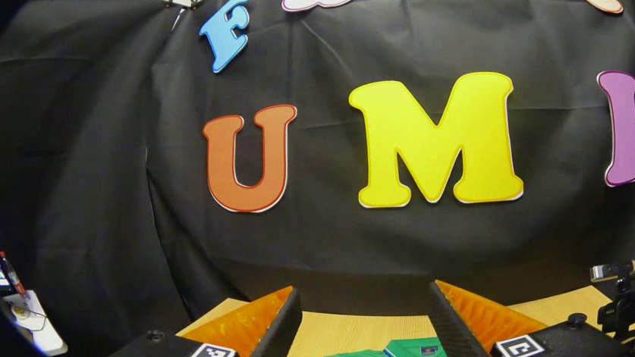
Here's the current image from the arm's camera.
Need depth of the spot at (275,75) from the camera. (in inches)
20.5

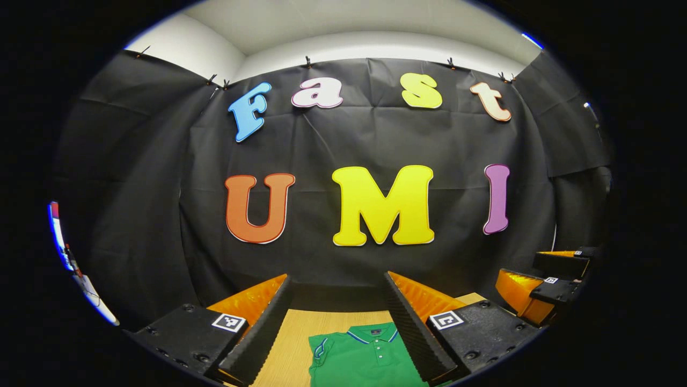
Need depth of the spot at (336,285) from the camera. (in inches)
20.0

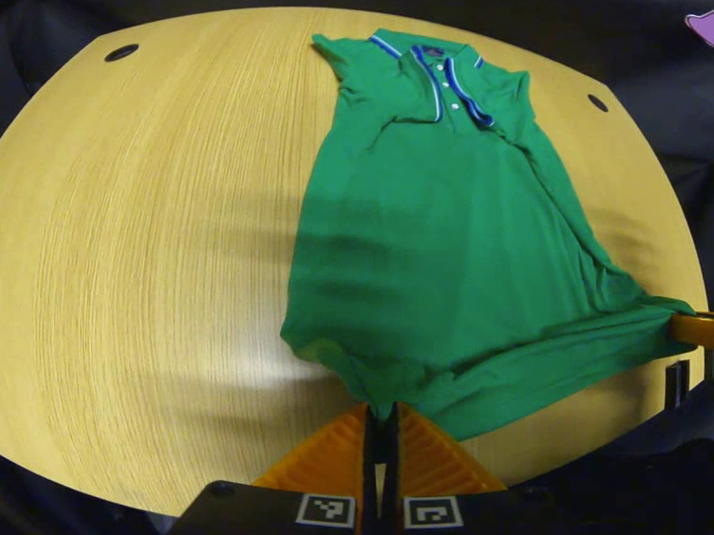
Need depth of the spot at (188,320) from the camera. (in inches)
7.4

